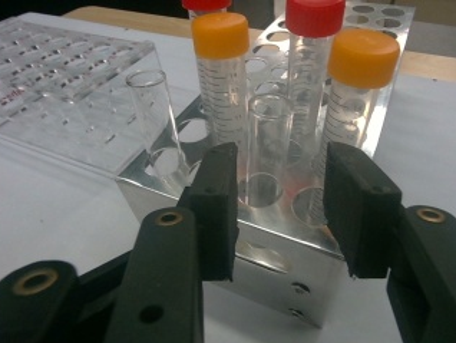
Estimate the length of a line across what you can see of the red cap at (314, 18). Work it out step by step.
True size ≈ 1.9 cm
Edge pixels: (286, 18), (342, 18)
Apparent size = 342 − 286 = 56 px
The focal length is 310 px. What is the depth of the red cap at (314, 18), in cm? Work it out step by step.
Distance from the camera = focal length × true size / apparent size = 310 × 1.9 / 56 = 10.5 cm
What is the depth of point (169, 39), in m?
0.406
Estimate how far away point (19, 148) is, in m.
0.265
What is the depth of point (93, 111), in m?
0.206
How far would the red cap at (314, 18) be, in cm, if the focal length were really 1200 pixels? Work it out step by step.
Distance from the camera = focal length × true size / apparent size = 1200 × 1.9 / 56 = 40.7 cm
